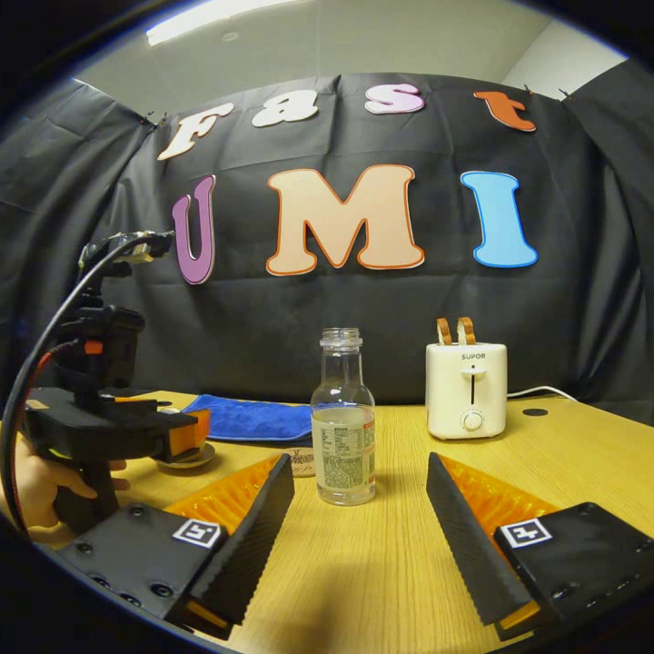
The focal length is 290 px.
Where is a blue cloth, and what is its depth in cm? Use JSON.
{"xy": [245, 421], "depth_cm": 45.5}
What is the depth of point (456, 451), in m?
0.393
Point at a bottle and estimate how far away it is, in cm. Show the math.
Location: (342, 398)
Edges: (312, 417), (373, 416)
Size in the image = √((373 − 312)² + (417 − 416)²) = 61 px
Real size ≈ 5.8 cm
Depth = focal length × real size ÷ size in the image = 290 × 5.8 ÷ 61 = 27.6 cm
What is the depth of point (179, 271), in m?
0.658
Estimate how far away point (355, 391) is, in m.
0.262
